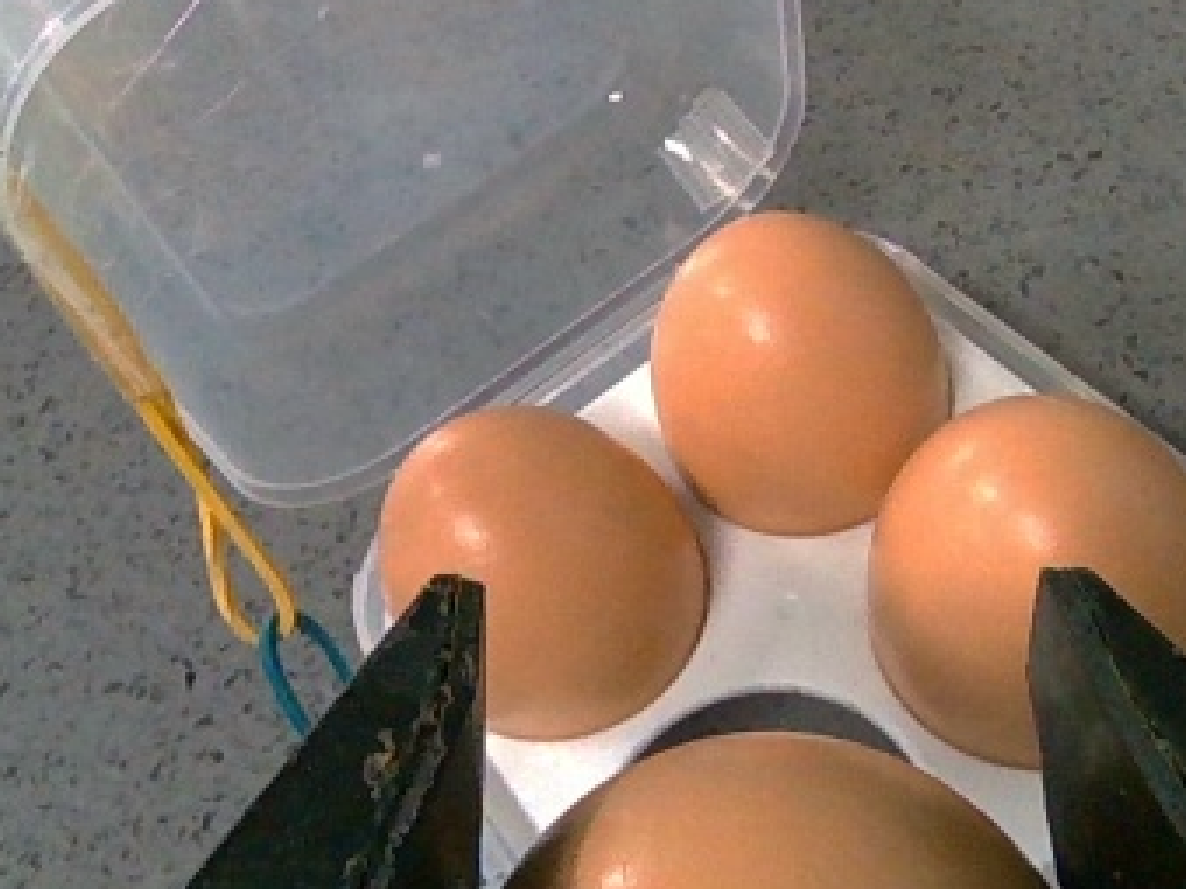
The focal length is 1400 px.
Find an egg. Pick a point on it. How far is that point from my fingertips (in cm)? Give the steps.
Where the fingertips would meet: pixel (721, 621), depth ≈ 10.0 cm
Egg: pixel (799, 376), depth ≈ 17.4 cm
Ahead = object depth - fingertip depth = 17.4 - 10.0 = 7.4 cm
Right of the fingertips ≈ 1.5 cm
Down from the fingertips ≈ -1.4 cm
Straight-line distance = √(ahead² + right² + down²) = √(7.4² + 1.5² + (-1.4)²) = 7.7 cm
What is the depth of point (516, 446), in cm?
17.1
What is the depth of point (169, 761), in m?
0.22
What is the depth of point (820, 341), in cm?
17.4
